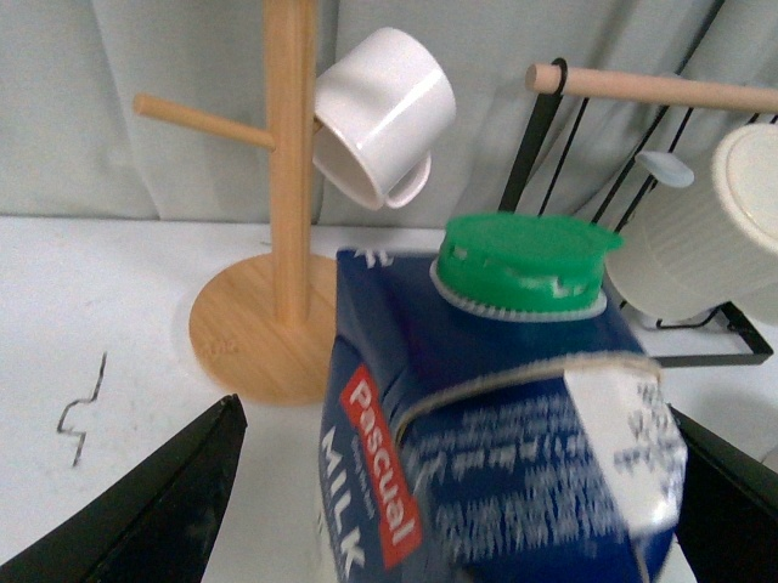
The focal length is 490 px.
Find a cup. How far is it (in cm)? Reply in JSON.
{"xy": [384, 100], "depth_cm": 22.9}
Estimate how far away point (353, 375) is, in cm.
13.0
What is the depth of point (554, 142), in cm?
32.9
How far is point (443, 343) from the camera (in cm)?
7.5
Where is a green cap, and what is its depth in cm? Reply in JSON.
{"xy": [501, 260], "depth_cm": 7.9}
